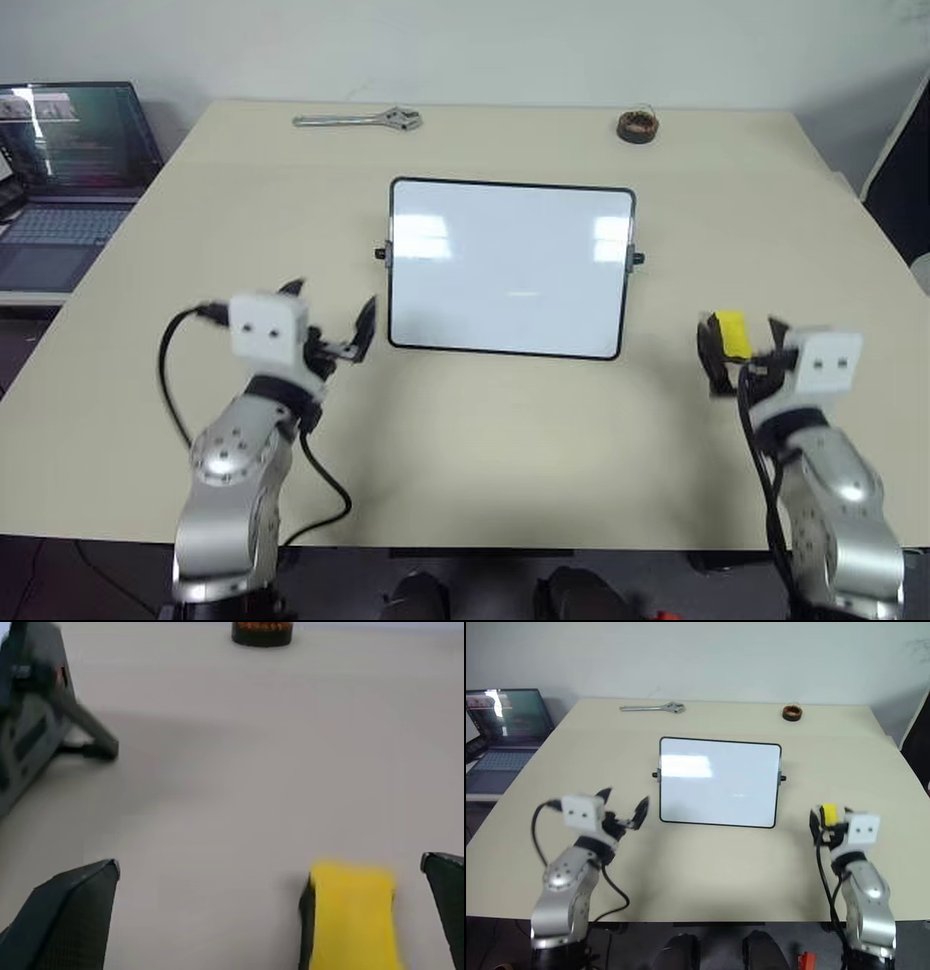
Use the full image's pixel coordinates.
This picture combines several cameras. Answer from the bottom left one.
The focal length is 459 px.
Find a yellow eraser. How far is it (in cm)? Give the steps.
Location: (357, 946)
Edge pixels: (301, 946), (399, 955)
Span in pixels = sqrt((399 - 301)**2 + (955 - 946)**2) = 98 px
Physical span ~ 3.8 cm
Distance = focal length * physical span / span in pixels = 459 * 3.8 / 98 = 17.8 cm
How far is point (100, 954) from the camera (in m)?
0.089
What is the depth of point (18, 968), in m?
0.062
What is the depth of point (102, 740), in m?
0.288
